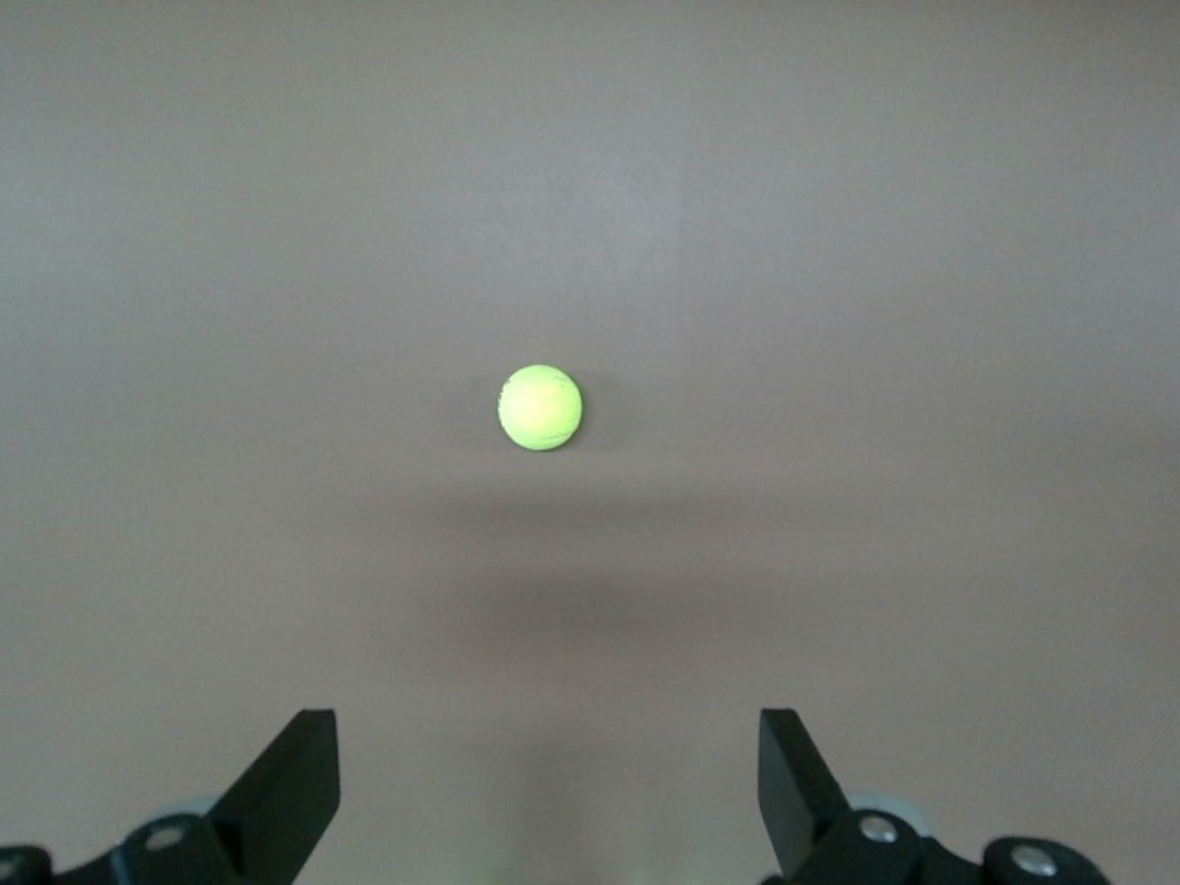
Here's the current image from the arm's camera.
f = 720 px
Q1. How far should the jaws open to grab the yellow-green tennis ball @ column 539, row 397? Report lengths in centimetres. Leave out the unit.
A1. 6.5

